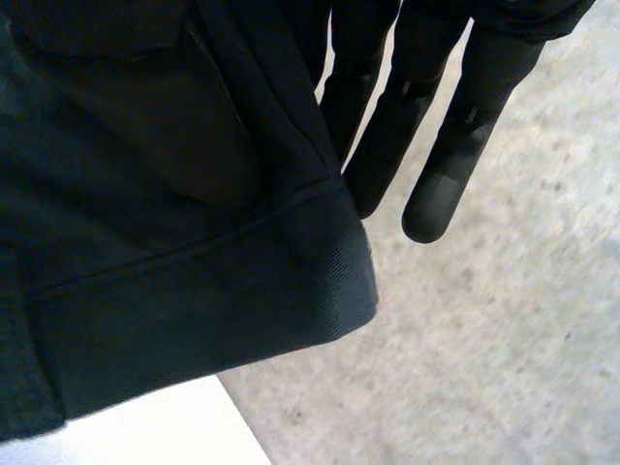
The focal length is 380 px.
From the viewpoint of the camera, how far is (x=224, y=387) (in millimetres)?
618

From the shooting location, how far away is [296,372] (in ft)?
1.947

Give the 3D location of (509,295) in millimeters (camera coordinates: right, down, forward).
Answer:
(279, 92, 524)

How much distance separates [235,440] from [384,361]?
242 millimetres

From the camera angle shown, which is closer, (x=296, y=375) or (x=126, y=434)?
(x=126, y=434)

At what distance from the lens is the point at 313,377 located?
23.06 inches

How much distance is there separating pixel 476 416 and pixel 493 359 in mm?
82

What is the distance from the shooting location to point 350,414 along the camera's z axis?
56.7cm

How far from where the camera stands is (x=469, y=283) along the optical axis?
0.538 m

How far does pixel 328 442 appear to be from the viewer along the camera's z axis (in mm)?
573

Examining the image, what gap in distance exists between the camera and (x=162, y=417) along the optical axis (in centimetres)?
46.0

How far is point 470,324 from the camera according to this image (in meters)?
0.534

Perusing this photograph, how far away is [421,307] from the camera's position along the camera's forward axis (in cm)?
55.1

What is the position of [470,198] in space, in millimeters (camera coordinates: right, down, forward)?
(234, -45, 544)

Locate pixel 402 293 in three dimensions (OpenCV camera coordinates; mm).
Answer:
(141, 93, 560)

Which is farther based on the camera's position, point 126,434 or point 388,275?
point 388,275

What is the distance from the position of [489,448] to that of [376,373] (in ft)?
0.581

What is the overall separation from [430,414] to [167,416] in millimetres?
357

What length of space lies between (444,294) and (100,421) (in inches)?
17.68

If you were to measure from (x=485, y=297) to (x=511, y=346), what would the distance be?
0.072 meters
